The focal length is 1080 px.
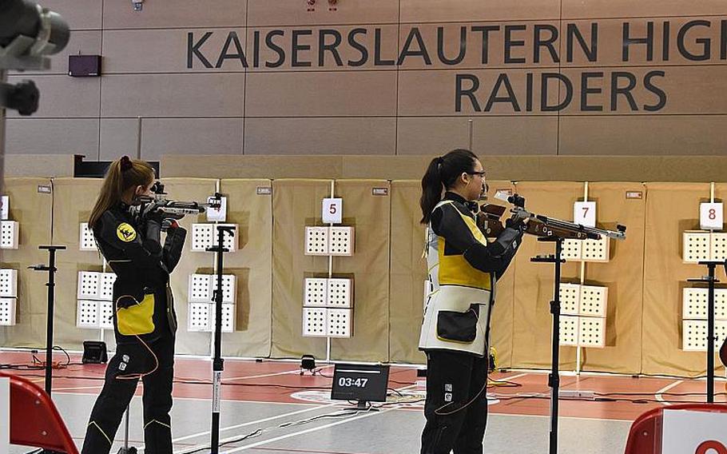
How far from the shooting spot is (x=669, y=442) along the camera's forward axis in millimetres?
3025

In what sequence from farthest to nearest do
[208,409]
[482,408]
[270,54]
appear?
[270,54], [208,409], [482,408]

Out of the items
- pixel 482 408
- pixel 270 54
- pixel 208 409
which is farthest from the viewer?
pixel 270 54

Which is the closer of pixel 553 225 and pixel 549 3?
pixel 553 225

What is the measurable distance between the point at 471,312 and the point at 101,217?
1.74 m

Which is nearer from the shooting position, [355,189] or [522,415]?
[522,415]

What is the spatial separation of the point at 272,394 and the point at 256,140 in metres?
5.16

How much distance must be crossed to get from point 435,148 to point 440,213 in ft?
29.1

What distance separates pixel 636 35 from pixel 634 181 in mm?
2094

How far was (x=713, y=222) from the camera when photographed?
1139 cm

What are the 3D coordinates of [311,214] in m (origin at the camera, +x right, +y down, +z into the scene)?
(-0.60, -0.14, 12.52)

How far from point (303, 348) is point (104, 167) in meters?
3.55

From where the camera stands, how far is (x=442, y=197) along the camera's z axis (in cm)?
492

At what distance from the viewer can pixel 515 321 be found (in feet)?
39.0

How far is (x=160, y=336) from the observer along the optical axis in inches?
196

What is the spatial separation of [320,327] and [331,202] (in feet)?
4.68

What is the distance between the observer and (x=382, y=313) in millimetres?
12305

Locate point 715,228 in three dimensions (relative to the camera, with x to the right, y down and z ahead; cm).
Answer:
(370, 1, 1138)

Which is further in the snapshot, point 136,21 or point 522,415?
point 136,21

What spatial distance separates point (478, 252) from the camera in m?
4.51

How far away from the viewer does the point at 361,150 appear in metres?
13.6

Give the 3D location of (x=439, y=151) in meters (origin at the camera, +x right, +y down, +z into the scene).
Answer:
(0.95, -0.94, 13.48)

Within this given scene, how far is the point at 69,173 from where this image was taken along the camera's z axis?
43.5 ft
